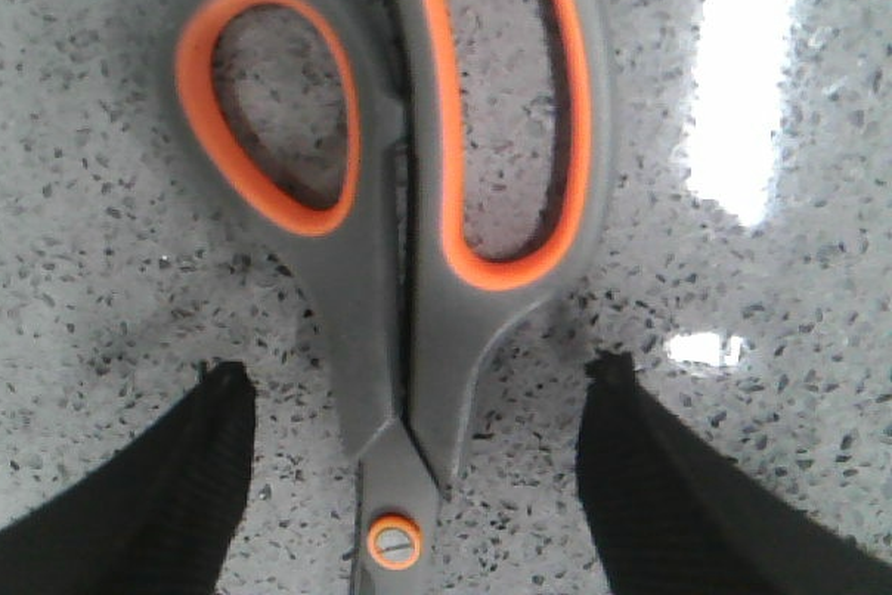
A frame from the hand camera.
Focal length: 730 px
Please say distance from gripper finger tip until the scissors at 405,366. around 1.9 cm
